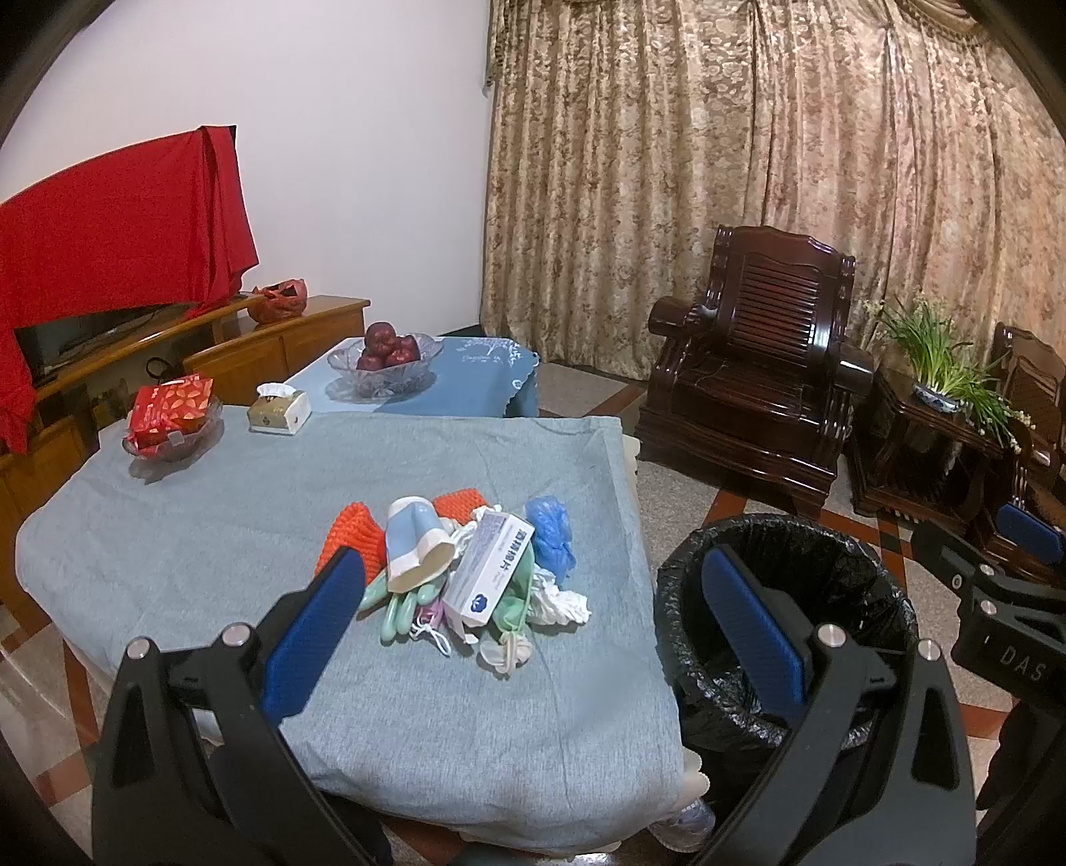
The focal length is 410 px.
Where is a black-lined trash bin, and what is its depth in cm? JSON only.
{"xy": [834, 575], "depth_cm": 42.6}
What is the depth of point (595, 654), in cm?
34.9
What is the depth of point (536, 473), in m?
0.614
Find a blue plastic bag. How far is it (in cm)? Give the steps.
Location: (553, 536)
Endpoints: (543, 497), (561, 587)
Apparent size = √((561 − 543)² + (587 − 497)²) = 92 px
Physical size ≈ 9.3 cm
Distance = focal length × physical size / apparent size = 410 × 9.3 / 92 = 41.4 cm
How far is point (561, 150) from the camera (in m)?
2.040
